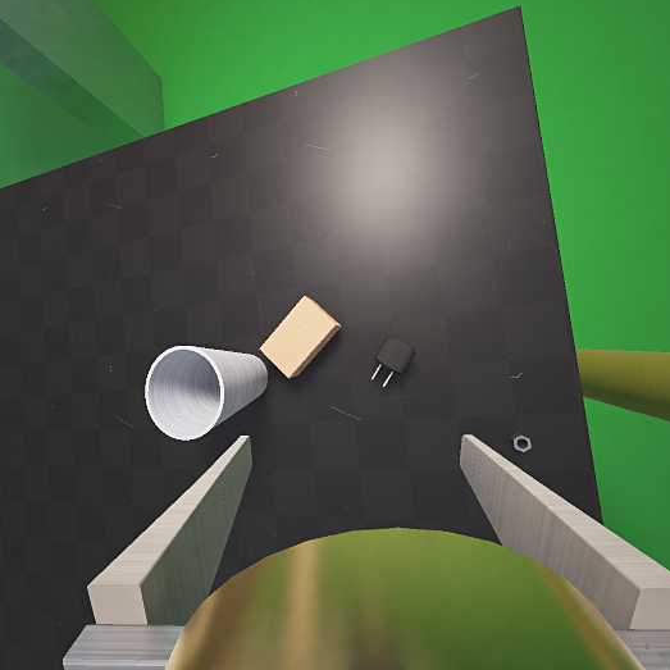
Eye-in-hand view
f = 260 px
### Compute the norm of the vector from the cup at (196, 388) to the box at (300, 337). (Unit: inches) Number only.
4.6

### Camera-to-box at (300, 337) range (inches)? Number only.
10.2

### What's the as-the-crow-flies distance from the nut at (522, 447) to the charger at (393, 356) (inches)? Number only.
5.4

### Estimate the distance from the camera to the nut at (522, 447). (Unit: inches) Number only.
9.4

